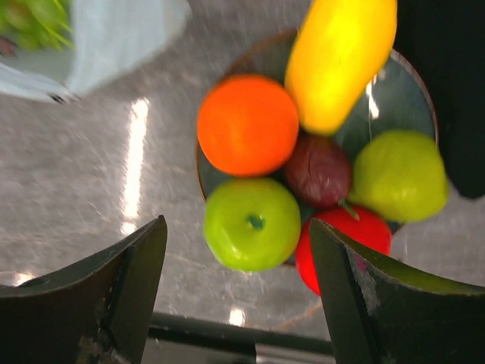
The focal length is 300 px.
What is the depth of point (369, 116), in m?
0.264
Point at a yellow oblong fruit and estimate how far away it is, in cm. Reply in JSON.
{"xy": [342, 45], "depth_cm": 18.9}
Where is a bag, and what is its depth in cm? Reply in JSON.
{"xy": [118, 34], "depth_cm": 19.3}
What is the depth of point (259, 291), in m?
0.322
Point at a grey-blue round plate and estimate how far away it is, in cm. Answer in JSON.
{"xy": [395, 101], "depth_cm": 25.4}
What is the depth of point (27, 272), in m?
0.318
